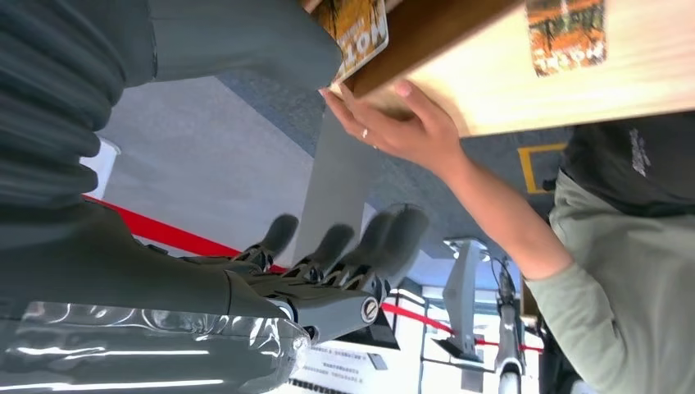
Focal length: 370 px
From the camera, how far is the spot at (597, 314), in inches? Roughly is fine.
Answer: 19 in
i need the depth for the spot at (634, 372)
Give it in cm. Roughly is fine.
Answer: 48 cm
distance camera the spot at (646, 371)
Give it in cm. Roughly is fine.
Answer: 47 cm
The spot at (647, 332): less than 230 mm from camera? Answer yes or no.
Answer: no
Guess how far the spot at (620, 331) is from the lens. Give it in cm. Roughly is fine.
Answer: 49 cm
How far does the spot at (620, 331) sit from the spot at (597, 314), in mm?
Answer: 40 mm
